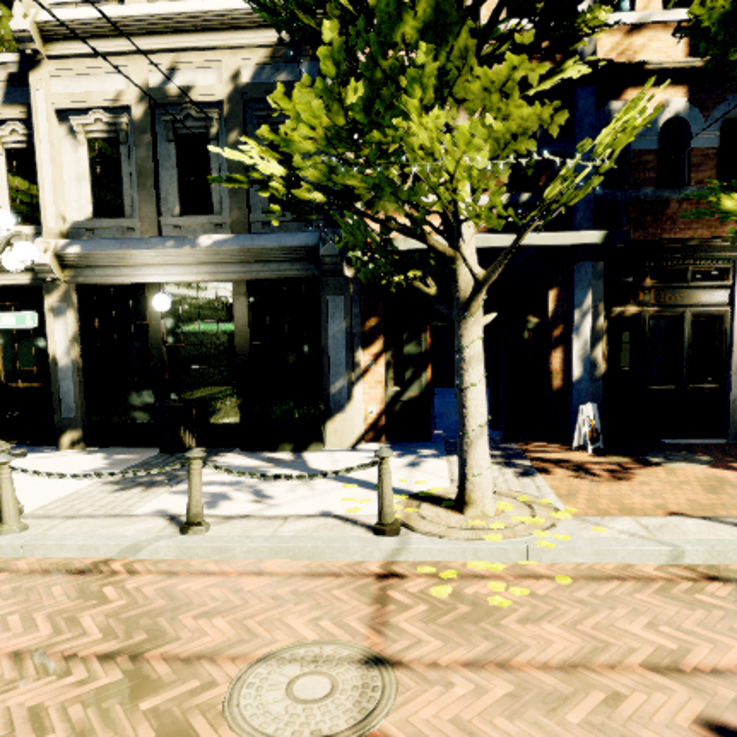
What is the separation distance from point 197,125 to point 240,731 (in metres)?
9.39

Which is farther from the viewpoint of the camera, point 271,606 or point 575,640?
point 271,606

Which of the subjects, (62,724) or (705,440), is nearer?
(62,724)

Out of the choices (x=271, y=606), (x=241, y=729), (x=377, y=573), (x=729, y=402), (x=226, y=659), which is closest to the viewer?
(x=241, y=729)

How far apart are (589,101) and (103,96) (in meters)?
8.19

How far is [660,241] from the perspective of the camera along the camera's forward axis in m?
9.08

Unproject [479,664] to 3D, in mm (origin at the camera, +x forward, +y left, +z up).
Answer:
(3478, -734, -1945)

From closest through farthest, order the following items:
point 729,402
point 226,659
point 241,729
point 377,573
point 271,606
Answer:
point 241,729 → point 226,659 → point 271,606 → point 377,573 → point 729,402

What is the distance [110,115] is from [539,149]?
7.38 metres

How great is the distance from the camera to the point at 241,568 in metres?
5.11

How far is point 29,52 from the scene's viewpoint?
9.61m

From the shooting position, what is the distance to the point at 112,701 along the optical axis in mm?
3271

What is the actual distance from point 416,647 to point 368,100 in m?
4.77

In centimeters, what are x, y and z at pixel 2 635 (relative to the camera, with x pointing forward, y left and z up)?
(409, 270, -199)

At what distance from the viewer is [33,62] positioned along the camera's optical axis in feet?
32.3

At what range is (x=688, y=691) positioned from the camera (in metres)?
3.12

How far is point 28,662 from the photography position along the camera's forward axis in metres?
3.72

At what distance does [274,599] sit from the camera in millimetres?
4479

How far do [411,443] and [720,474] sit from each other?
190 inches

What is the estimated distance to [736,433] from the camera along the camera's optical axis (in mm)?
9331

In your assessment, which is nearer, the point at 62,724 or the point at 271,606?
the point at 62,724

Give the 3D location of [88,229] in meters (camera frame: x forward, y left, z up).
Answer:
(10.10, 4.98, 2.44)

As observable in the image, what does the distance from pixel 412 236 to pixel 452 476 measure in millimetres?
3492
